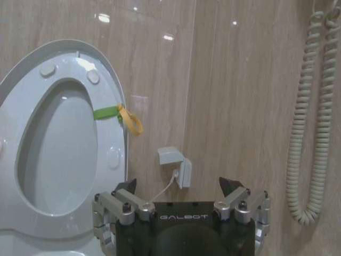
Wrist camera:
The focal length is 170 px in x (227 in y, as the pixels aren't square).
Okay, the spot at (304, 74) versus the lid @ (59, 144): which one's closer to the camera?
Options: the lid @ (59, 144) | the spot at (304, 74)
the spot at (304, 74)
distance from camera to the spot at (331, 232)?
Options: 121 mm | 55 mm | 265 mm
265 mm
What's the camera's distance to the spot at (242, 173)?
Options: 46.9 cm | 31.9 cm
46.9 cm
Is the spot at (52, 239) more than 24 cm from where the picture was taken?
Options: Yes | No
Yes
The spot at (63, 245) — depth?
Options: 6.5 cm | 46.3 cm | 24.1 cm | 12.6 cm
46.3 cm
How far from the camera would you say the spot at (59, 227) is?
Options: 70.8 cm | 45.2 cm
45.2 cm
